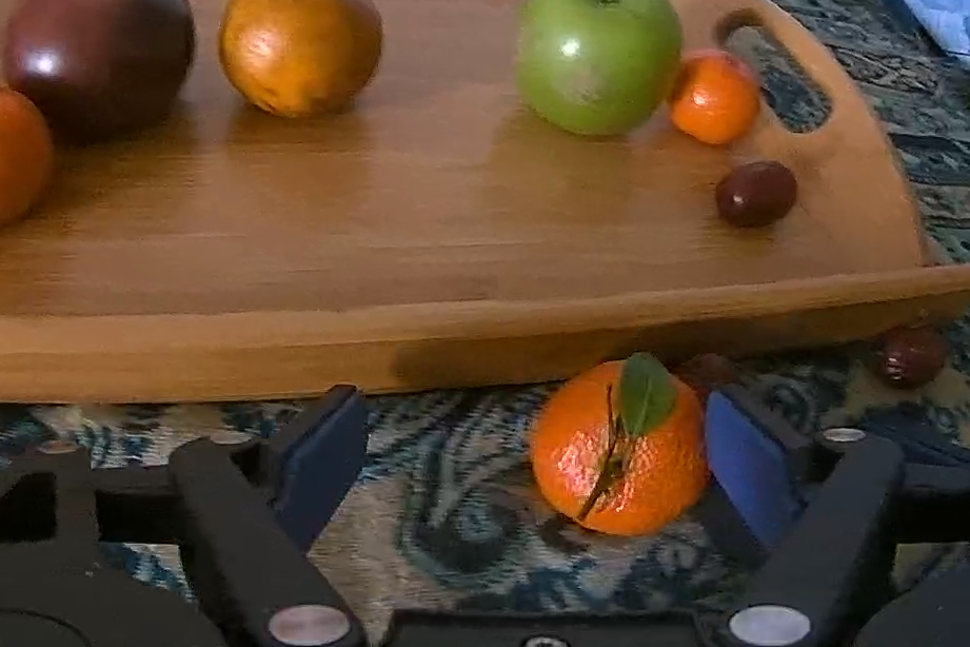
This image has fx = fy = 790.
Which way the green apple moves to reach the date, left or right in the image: right.
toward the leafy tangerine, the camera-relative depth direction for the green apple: closer
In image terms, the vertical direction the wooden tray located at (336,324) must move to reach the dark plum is up.
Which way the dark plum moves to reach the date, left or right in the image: right.
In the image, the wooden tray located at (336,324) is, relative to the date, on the left.
